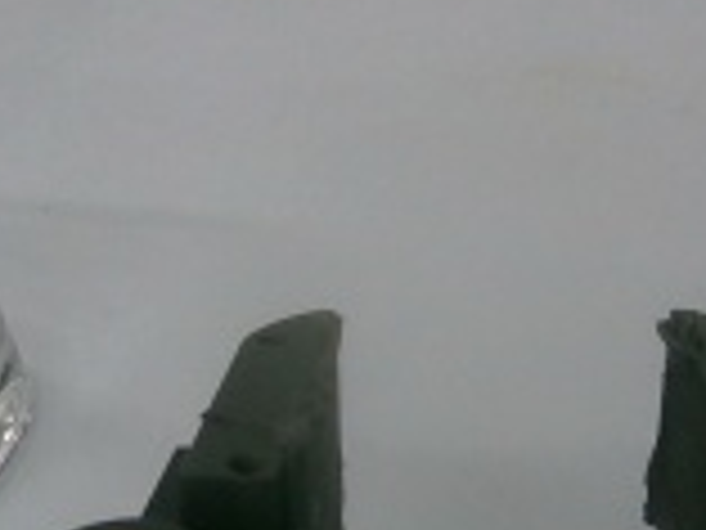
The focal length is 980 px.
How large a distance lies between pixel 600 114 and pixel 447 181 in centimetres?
5.1

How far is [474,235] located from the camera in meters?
0.24

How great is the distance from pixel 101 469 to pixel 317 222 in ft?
0.29

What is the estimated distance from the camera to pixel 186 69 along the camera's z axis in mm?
331

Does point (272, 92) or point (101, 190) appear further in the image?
point (272, 92)

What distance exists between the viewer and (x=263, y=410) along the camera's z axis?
0.08 m

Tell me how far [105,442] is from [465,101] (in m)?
0.15

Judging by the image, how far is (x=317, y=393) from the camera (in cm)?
8.9

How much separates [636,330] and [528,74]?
115 mm

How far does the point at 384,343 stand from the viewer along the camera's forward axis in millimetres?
218

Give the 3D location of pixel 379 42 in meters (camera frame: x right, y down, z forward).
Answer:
(0.009, -0.073, 0.327)

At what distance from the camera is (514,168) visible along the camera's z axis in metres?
0.26

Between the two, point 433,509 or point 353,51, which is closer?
point 433,509

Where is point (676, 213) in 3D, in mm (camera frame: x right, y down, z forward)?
(80, -13, 239)

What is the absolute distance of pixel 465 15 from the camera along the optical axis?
0.33m

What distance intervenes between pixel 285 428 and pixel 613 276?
15.9cm

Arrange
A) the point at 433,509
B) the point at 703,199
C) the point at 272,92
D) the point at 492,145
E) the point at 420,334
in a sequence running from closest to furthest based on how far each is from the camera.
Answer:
the point at 433,509 < the point at 420,334 < the point at 703,199 < the point at 492,145 < the point at 272,92

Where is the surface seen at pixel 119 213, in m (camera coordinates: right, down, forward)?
(-0.063, -0.014, 0.272)

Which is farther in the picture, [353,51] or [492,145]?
[353,51]

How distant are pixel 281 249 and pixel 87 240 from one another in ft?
0.18

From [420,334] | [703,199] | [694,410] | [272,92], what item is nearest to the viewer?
[694,410]

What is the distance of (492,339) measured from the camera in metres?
0.21

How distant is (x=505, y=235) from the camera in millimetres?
242
